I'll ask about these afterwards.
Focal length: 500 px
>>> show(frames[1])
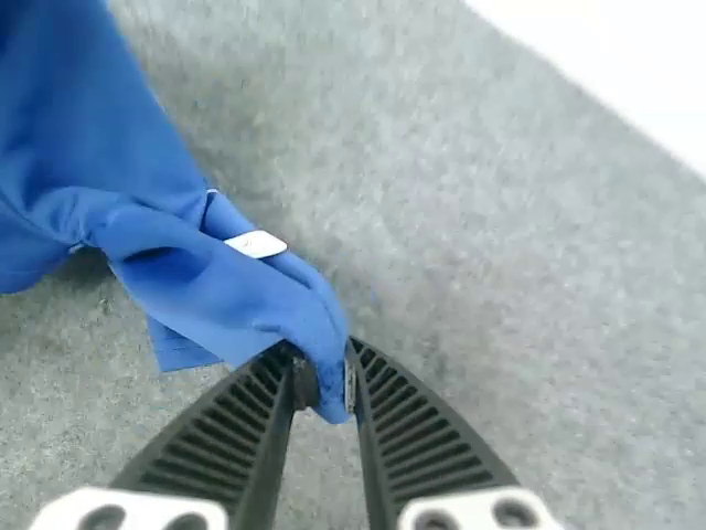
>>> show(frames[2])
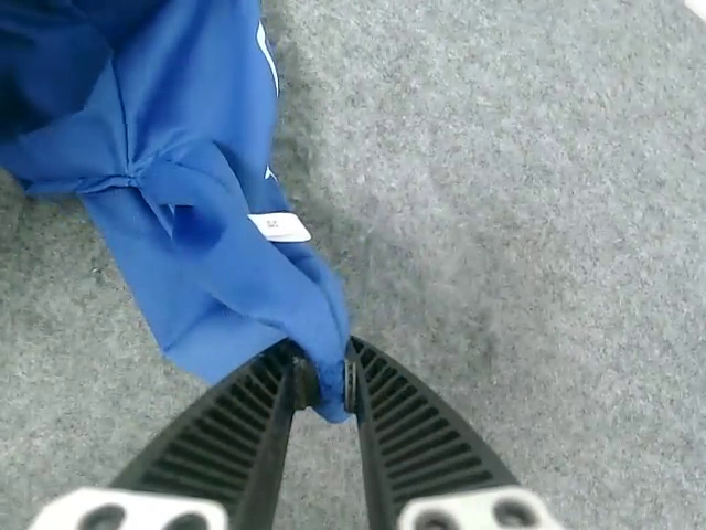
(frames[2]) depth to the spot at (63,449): 23.4 cm
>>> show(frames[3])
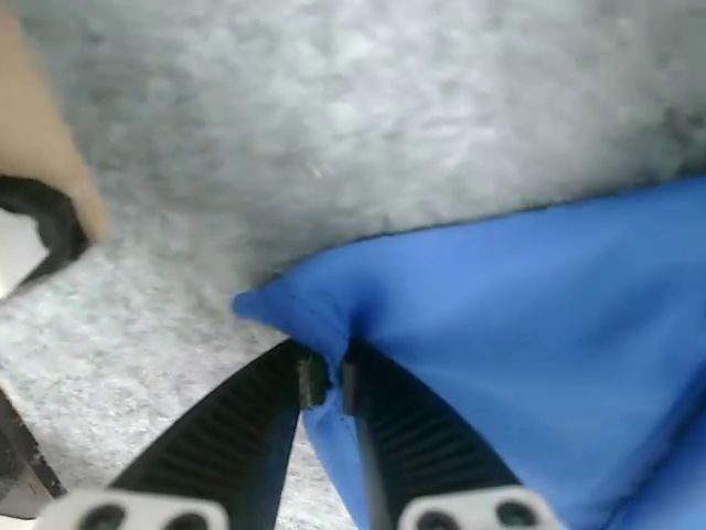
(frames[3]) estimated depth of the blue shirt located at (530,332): 10.3 cm
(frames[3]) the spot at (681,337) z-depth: 9.7 cm
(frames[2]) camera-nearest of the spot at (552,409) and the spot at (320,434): the spot at (320,434)
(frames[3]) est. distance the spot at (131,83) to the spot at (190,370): 7.7 cm
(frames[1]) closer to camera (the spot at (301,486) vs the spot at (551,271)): the spot at (301,486)
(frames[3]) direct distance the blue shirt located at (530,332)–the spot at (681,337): 2.8 cm
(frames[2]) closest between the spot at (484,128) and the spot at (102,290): the spot at (102,290)
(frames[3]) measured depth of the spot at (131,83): 8.3 cm
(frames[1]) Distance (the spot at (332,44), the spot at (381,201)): 13.4 cm
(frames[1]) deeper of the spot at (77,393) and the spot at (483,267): the spot at (483,267)
